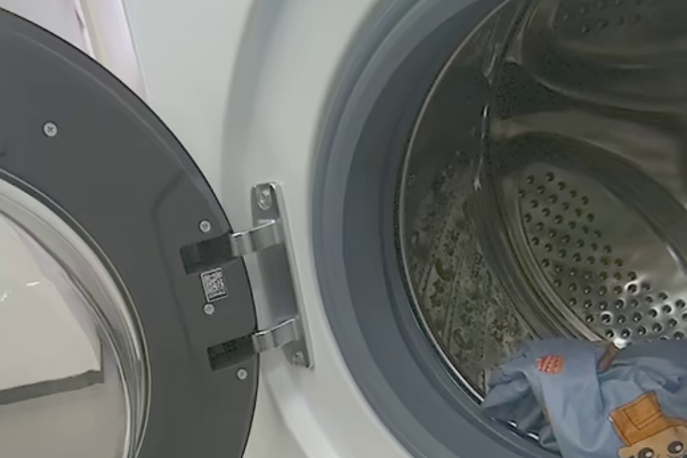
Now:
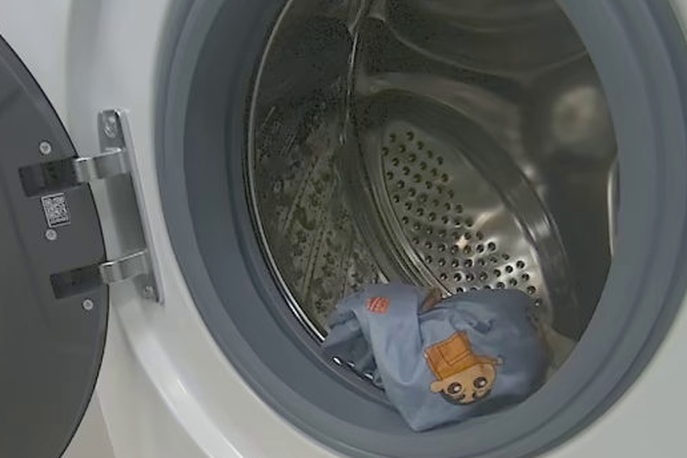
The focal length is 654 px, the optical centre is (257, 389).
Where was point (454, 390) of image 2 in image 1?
[646, 457]
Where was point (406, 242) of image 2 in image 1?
[547, 285]
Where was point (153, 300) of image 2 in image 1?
[303, 365]
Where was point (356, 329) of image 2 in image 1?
[523, 389]
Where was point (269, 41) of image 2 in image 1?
[426, 103]
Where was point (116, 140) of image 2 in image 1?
[270, 212]
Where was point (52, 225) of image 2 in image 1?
[210, 300]
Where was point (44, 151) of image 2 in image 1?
[204, 229]
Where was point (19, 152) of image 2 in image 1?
[180, 232]
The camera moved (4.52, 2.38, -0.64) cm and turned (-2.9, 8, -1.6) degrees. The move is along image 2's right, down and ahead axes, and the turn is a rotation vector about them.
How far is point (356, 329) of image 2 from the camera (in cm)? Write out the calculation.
Same point in image 1: (523, 389)
Lens distortion: small
Without the rotation = (523, 389) rotated by (2.9, -8, 1.6) degrees = (422, 362)
Parallax in x = 422 − 356 = 66 px
Pixels from centre = 422 − 257 = 165 px
Depth = (focal length × move right − pixels from centre × move ahead) ÷ parallax = (654 × 4.52 − 165 × (-0.64)) ÷ 66 = (2956.08 − (-105.6)) ÷ 66 = 3061.68 ÷ 66 = 46.4 cm
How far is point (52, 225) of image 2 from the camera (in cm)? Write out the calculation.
Same point in image 1: (210, 300)
Lens distortion: small
Without the rotation = (210, 300) rotated by (2.9, -8, 1.6) degrees = (119, 261)
Parallax in x = 119 − 52 = 67 px
Pixels from centre = 119 − 257 = -138 px
Depth = (focal length × move right − pixels from centre × move ahead) ÷ parallax = (654 × 4.52 − (-138) × (-0.64)) ÷ 67 = (2956.08 − 88.32) ÷ 67 = 2867.76 ÷ 67 = 42.8 cm
